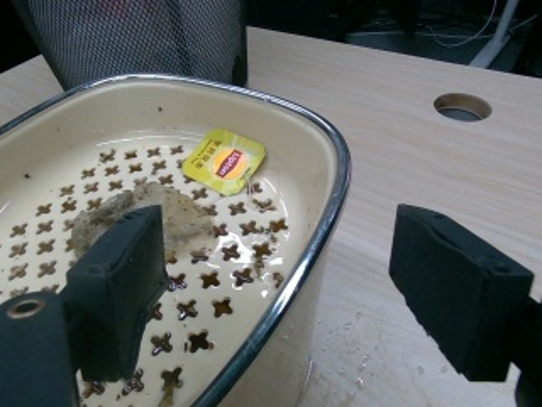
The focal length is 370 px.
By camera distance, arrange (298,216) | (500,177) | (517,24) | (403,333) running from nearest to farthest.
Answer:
(298,216) → (403,333) → (500,177) → (517,24)

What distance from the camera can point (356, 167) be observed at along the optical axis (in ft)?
1.031

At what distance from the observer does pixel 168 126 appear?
0.177 meters

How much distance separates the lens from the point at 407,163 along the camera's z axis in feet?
1.028

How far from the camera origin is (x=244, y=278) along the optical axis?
12.3cm

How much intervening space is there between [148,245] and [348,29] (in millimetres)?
2116

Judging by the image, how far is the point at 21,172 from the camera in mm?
153

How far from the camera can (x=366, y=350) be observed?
0.685 feet

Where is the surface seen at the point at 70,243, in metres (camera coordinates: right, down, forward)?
(-0.078, 0.015, 0.137)

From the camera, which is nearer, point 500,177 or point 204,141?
point 204,141

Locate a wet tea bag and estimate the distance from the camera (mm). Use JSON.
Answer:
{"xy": [185, 217], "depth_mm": 136}

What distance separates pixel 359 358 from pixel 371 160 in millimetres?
171

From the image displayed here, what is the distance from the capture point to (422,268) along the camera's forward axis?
8.8cm

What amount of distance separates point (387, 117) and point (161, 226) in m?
0.313

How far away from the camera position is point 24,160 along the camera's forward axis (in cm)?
15.3

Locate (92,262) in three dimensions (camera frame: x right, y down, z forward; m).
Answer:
(-0.034, 0.011, 0.067)

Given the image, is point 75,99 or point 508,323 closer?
point 508,323

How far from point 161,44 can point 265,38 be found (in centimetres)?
25.6
